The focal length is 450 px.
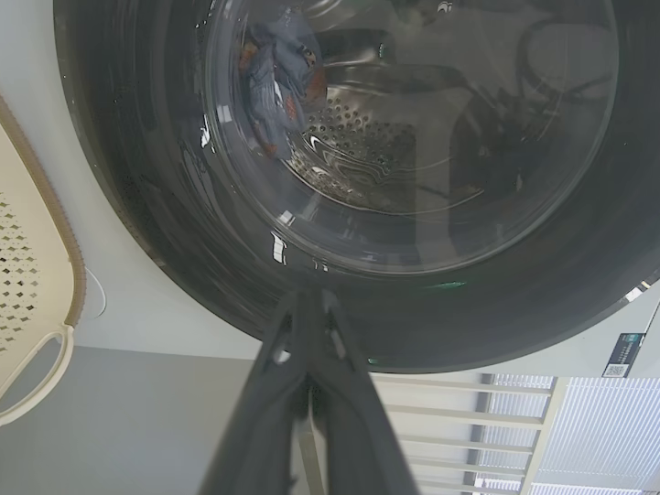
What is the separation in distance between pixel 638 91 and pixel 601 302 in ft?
0.512

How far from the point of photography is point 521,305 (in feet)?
1.220

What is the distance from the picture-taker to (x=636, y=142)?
11.70 inches

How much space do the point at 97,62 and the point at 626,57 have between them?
36.0cm

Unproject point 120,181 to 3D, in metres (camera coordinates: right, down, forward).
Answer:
(-0.169, -0.053, 0.354)

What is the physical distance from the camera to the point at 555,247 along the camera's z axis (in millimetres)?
351

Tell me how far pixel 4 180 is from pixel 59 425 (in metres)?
0.373

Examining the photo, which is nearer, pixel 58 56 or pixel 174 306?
pixel 58 56

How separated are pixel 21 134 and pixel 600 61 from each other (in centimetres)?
46.9

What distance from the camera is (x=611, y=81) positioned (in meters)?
0.291

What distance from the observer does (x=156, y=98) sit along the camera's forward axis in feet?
1.043

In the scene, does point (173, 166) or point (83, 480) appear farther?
point (83, 480)

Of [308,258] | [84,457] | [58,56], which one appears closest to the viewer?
[58,56]

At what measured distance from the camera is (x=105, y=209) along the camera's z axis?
42.7 centimetres

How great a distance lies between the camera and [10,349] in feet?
1.370

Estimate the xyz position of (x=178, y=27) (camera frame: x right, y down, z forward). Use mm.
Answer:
(-105, -153, 298)

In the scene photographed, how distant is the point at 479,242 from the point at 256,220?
0.192 metres

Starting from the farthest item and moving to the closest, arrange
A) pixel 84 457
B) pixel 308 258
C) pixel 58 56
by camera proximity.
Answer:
pixel 84 457 → pixel 308 258 → pixel 58 56

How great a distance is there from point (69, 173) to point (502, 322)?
416mm

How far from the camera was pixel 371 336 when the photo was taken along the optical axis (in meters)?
0.405

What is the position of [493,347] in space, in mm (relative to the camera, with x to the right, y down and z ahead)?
(142, 86, 388)

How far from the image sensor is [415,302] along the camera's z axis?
39.5 centimetres
